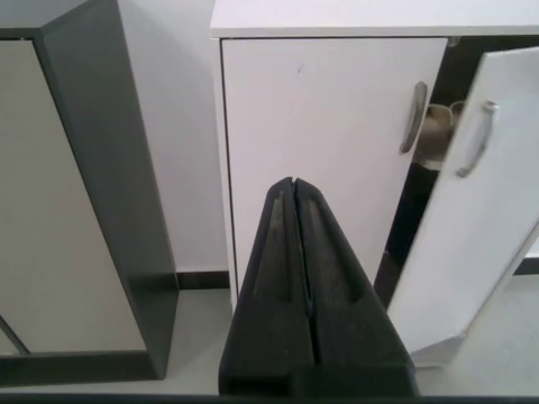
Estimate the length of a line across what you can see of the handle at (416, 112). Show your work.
True size ≈ 8.7 cm
Edges: (407, 152), (424, 82)
Apparent size = √((424 − 407)² + (152 − 82)²) = 72 px
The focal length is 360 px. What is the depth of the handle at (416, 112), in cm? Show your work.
Depth = focal length × true size / apparent size = 360 × 8.7 / 72 = 43.5 cm
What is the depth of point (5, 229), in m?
0.52
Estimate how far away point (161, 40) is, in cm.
62.1
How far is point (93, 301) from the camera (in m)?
0.63
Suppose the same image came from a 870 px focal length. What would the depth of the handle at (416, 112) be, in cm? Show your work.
Depth = focal length × true size / apparent size = 870 × 8.7 / 72 = 105.1 cm
